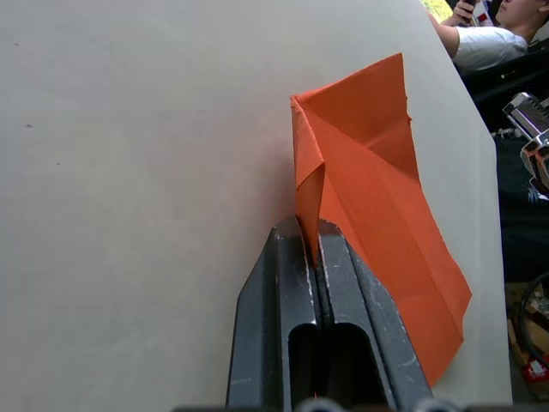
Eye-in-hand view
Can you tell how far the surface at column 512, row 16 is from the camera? The camera is 93.0 centimetres from the surface at column 512, row 16.
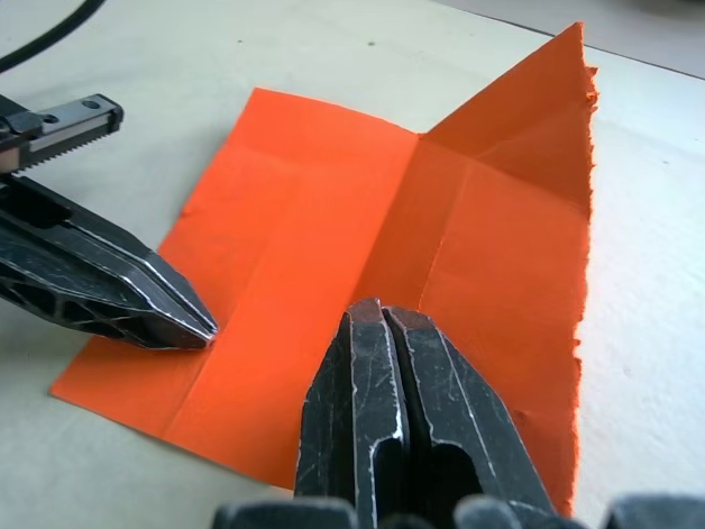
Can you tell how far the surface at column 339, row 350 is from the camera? The camera is 7.4 centimetres from the surface at column 339, row 350.
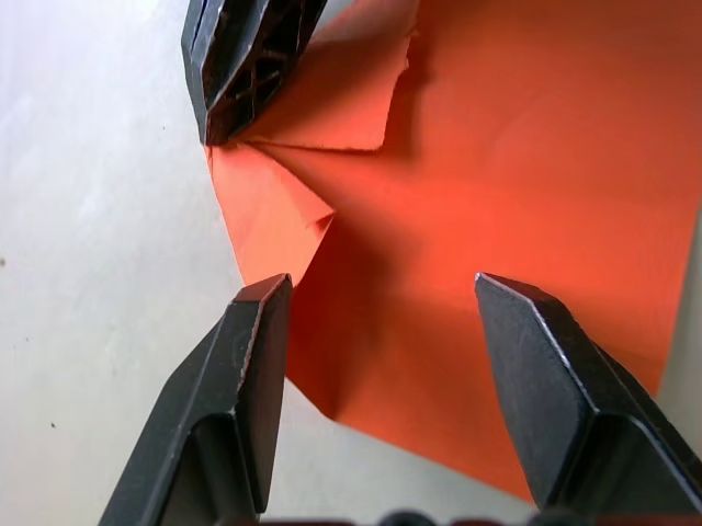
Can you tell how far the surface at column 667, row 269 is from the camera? The camera is 9.3 centimetres from the surface at column 667, row 269.
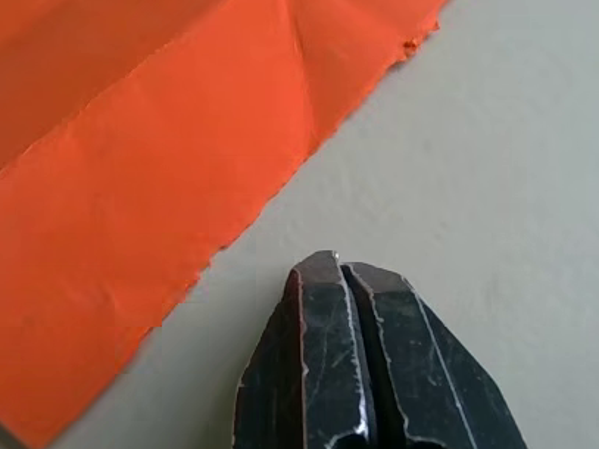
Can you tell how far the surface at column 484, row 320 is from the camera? The camera is 10.9 centimetres from the surface at column 484, row 320.
